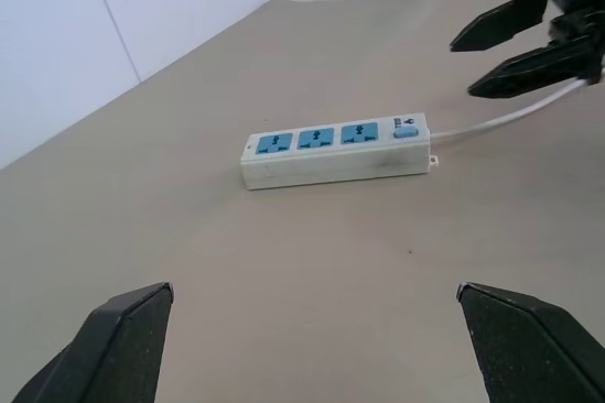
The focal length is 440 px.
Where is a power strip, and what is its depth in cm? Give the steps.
Location: (379, 148)
Endpoints: (242, 163), (429, 142)
Size in the image = sqrt((429 - 242)^2 + (163 - 142)^2) = 188 px
Physical size ≈ 16.9 cm
Depth = focal length * physical size / size in the image = 440 * 16.9 / 188 = 39.6 cm
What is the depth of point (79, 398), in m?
0.06
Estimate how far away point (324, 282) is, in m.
0.33
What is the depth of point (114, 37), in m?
0.69
